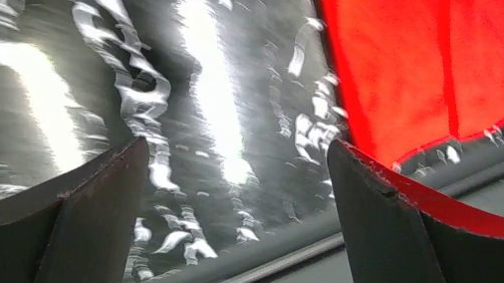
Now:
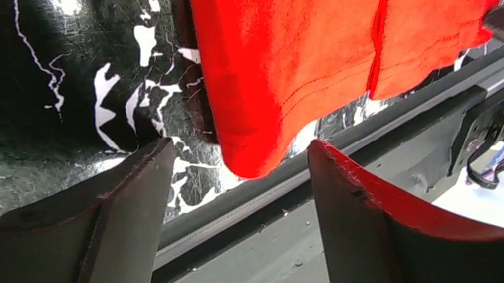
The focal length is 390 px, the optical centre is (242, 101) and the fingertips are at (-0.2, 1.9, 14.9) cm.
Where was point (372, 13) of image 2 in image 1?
[442, 87]
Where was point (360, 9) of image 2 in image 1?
[433, 85]
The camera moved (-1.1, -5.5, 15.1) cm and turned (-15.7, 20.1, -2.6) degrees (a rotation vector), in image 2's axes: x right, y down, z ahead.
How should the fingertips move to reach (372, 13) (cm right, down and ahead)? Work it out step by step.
Same point in image 1: (442, 87)
Lens distortion: small
With the camera's turn undone = (442, 87) rotated by (15.7, -20.1, 2.6) degrees = (297, -12)
Parallax in x = 297 - 372 = -75 px
Pixels from centre = 297 - 242 = 55 px
Depth = (focal length * move right - pixels from centre * move ahead) / parallax = (390 * (-1.1) - 55 * 15.1) / (-75) = (-429 - 830.5) / (-75) = -1259.5 / (-75) = 16.8 cm
Right of the camera = (x - centre x) * depth / focal length = (372 - 242) * 16.8 / 390 = 5.6 cm
Down from the camera = (y - centre y) * depth / focal length = (13 - 101) * 16.8 / 390 = -3.8 cm
Offset = (right, down, depth) - fingertips = (5.6, -3.8, 16.8) - (-0.2, 1.9, 14.9) = (5.8, -5.7, 1.9) cm
Would closing now pinch that exact spot? no
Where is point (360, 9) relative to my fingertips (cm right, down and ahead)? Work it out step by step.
Same point in image 1: (433, 85)
Lens distortion: small
With the camera's turn undone = (433, 85) rotated by (15.7, -20.1, 2.6) degrees = (290, -14)
Parallax in x = 290 - 360 = -70 px
Pixels from centre = 290 - 242 = 48 px
Depth = (focal length * move right - pixels from centre * move ahead) / parallax = (390 * (-1.1) - 48 * 15.1) / (-70) = (-429 - 724.8) / (-70) = -1153.8 / (-70) = 16.5 cm
Right of the camera = (x - centre x) * depth / focal length = (360 - 242) * 16.5 / 390 = 5.0 cm
Down from the camera = (y - centre y) * depth / focal length = (9 - 101) * 16.5 / 390 = -3.9 cm
Offset = (right, down, depth) - fingertips = (5.0, -3.9, 16.5) - (-0.2, 1.9, 14.9) = (5.2, -5.8, 1.6) cm
Would closing now pinch that exact spot? no
